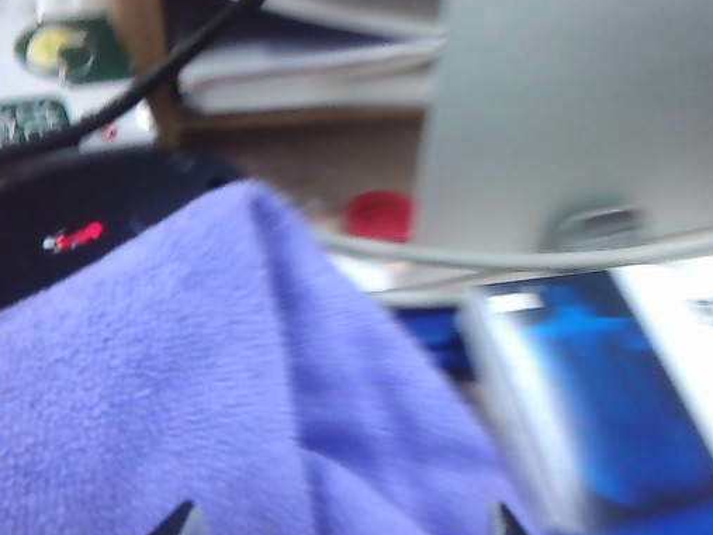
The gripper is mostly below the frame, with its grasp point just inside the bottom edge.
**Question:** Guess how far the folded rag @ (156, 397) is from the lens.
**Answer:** about 0.146 metres

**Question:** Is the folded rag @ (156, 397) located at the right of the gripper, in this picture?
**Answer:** no

